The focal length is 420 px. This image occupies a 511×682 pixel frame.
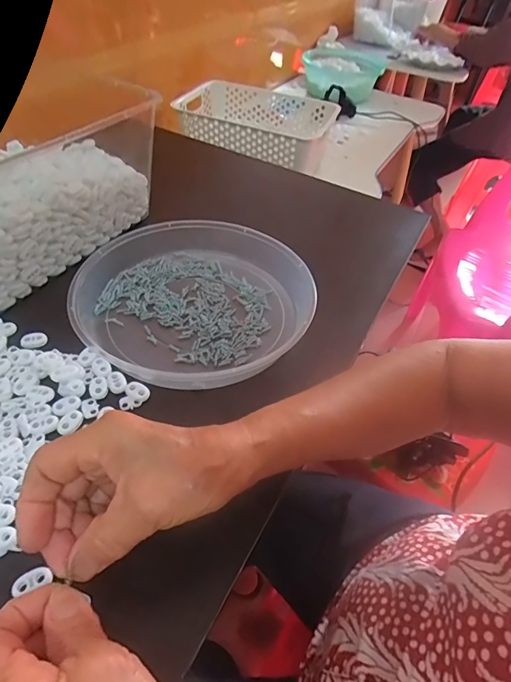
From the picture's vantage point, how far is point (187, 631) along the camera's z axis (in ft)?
1.31

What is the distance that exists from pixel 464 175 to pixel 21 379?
73.77 inches

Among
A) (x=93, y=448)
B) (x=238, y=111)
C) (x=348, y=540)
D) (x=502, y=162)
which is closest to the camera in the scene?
(x=93, y=448)

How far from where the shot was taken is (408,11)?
1888 mm

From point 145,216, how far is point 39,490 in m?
0.42

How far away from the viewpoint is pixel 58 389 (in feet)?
1.17

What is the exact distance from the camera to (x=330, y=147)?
1.03m

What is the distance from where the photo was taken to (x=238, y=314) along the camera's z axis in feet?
1.45

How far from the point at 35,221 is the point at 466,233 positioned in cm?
121.1

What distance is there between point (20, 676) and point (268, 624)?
668mm

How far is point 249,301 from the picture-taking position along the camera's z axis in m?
0.46

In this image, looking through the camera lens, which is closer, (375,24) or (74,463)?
(74,463)

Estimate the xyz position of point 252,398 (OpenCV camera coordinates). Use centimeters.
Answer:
(-0.3, 5.2, 37.8)

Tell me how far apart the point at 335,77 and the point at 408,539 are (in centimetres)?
133.1

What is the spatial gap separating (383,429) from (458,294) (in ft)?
2.84

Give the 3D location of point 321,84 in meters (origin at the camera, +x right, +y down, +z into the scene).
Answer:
(0.200, -0.779, 1.270)

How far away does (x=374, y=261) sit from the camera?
53.6 centimetres

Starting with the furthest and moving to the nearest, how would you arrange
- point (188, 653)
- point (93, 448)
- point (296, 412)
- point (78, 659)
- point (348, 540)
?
point (348, 540)
point (188, 653)
point (296, 412)
point (93, 448)
point (78, 659)

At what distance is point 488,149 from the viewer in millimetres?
1668

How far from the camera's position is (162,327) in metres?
0.42

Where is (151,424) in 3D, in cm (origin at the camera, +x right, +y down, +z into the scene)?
(-5.6, 4.5, 22.4)

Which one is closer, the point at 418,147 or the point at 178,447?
the point at 178,447

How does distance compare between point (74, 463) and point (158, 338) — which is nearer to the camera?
point (74, 463)
